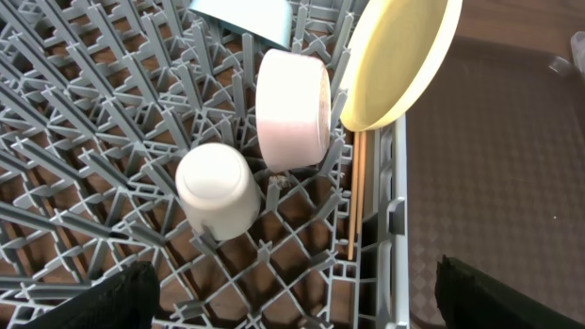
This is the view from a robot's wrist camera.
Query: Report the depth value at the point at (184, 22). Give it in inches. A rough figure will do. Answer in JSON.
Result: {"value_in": 16}
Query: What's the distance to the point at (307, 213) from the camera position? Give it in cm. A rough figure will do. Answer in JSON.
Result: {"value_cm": 34}
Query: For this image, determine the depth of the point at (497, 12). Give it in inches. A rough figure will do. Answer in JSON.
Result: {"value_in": 20}
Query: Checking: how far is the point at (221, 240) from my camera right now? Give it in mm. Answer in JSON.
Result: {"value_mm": 319}
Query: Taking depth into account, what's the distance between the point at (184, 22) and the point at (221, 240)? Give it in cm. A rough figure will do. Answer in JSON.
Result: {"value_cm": 30}
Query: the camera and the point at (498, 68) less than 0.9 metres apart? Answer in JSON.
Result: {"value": true}
